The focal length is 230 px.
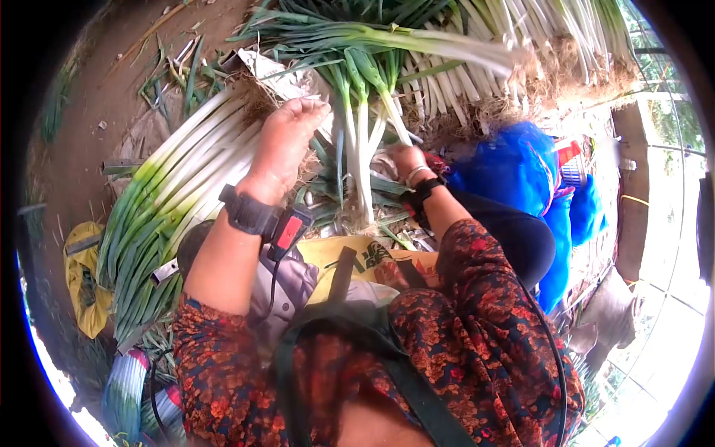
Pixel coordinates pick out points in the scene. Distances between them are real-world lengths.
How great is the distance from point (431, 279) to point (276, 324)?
29.7 cm

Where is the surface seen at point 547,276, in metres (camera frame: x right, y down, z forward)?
(0.637, 0.164, 0.604)

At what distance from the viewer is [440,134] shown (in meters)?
0.67

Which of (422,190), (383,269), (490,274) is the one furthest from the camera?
(383,269)

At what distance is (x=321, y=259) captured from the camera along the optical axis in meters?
0.47

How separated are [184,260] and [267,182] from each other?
184mm

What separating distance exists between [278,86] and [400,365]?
2.490 feet

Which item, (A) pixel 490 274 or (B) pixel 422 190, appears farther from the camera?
(B) pixel 422 190

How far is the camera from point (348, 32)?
18.32 inches

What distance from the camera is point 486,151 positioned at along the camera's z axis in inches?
26.18

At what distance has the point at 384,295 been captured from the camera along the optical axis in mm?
377

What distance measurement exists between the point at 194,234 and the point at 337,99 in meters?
0.56

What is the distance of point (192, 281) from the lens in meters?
0.20

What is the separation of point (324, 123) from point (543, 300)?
95.8cm

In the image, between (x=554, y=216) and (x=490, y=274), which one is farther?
(x=554, y=216)

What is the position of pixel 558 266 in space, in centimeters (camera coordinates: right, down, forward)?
(66.3, 12.7, 57.6)

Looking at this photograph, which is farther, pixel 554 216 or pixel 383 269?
pixel 554 216

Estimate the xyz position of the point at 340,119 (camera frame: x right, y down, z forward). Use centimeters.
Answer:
(-7.7, -32.6, 62.3)

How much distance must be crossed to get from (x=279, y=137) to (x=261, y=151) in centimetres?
2.5

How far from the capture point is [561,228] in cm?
56.9

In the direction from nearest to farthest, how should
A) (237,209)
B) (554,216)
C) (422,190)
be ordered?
(237,209), (422,190), (554,216)

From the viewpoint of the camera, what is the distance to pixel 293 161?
8.88 inches

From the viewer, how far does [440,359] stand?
7.43 inches
